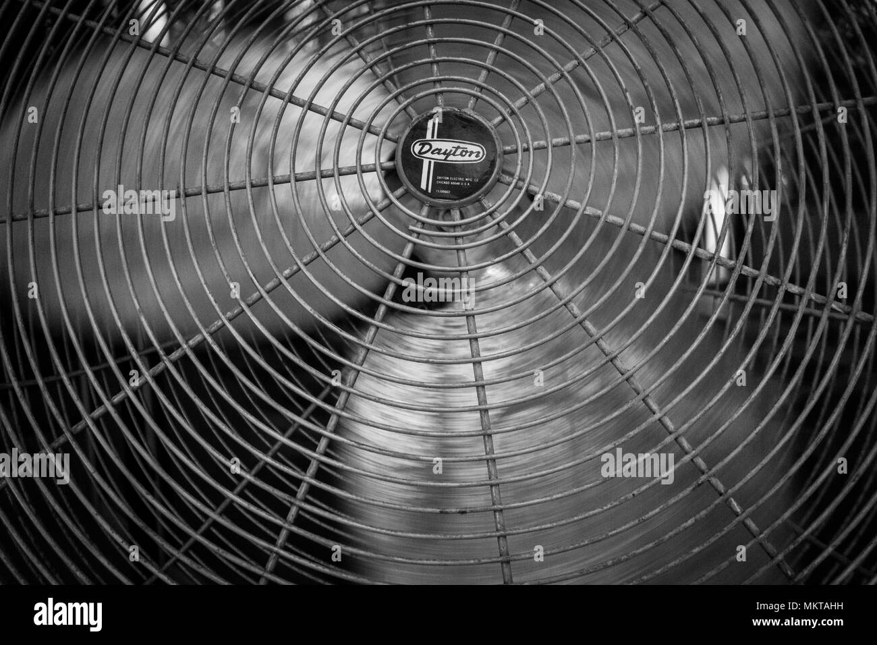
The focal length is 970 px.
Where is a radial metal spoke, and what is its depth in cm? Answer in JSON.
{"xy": [645, 397], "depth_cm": 79.6}
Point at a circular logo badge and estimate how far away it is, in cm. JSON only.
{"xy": [449, 157], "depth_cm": 81.0}
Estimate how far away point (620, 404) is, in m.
0.871
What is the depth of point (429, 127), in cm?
80.6
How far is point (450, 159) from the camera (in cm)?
81.0
